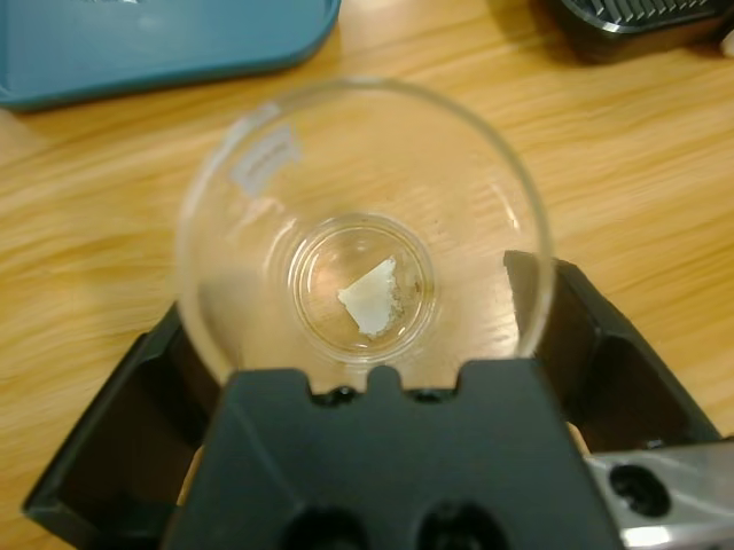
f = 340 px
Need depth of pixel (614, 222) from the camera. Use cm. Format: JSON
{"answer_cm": 15.6}

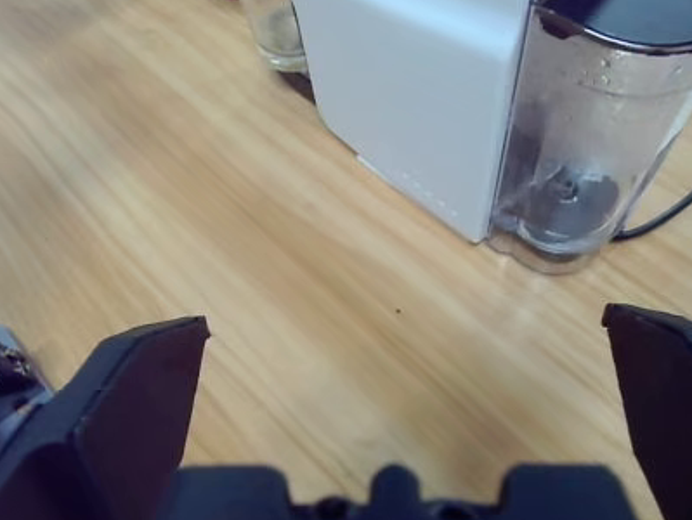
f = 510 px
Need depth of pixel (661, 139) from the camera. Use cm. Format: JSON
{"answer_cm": 25.7}

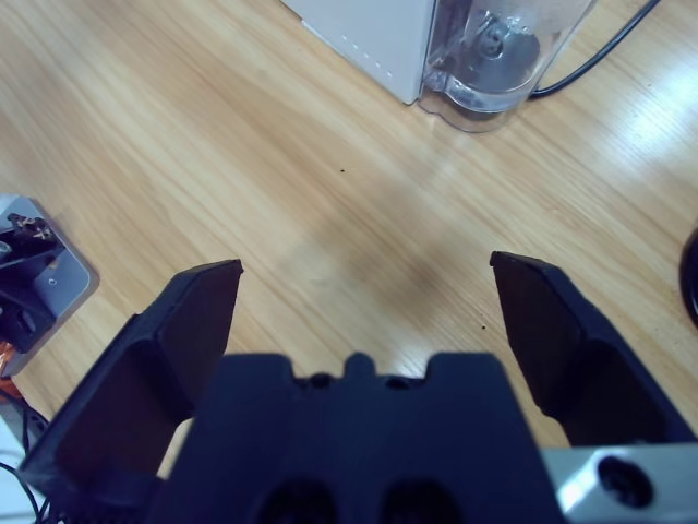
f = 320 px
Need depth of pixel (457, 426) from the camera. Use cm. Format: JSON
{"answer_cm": 4.8}

